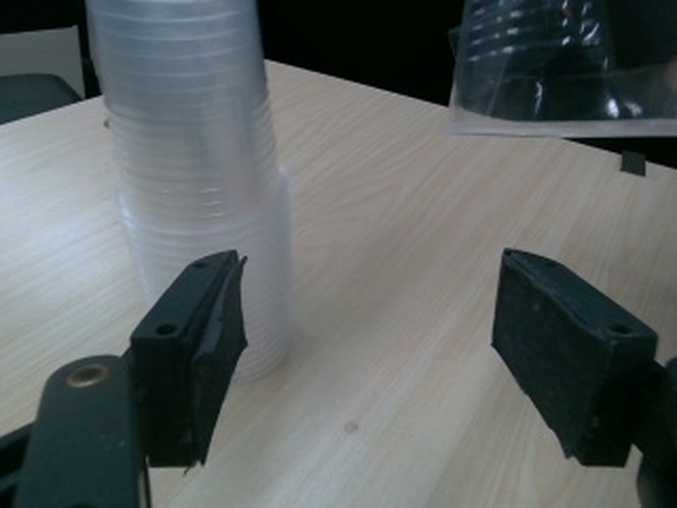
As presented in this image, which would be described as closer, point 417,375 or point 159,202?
point 159,202

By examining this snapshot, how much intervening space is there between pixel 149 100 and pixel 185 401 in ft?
0.346

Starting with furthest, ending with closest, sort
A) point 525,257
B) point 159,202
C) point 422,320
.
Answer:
point 422,320, point 159,202, point 525,257

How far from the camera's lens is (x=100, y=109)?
0.475 meters

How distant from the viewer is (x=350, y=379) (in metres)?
0.229

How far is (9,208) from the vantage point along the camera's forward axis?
1.068ft

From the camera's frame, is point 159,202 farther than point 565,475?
No

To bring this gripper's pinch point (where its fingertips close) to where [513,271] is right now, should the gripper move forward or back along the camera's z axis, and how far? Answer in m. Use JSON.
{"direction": "back", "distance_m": 0.017}

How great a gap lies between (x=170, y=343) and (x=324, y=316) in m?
0.195

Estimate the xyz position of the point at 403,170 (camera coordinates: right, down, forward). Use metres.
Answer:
(0.056, -0.073, 0.401)

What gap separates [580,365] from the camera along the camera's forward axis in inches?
2.95

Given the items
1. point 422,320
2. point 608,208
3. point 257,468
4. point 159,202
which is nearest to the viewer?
point 159,202

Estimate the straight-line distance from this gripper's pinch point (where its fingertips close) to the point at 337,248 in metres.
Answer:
0.196

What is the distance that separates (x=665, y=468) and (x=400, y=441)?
0.494ft

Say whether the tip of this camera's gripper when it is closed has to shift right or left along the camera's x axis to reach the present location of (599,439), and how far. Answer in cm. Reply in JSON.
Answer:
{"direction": "right", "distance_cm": 3.5}

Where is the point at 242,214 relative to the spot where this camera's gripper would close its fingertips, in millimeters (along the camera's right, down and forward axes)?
(-42, -22, 58)

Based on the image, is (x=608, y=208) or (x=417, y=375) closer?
(x=417, y=375)

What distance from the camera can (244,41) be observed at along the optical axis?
0.485ft

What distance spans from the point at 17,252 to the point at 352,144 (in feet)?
0.926

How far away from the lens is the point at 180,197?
0.524 feet

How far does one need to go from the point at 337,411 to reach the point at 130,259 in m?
0.169

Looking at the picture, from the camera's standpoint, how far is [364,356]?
0.788 feet

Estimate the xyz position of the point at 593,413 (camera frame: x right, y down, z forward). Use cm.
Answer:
(4.0, 2.5, 7.2)

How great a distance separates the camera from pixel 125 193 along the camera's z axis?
16.5 cm

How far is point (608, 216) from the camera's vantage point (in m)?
0.360

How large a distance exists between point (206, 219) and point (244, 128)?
0.116 ft

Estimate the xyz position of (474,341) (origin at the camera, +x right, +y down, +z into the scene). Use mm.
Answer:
(74, 48, 253)
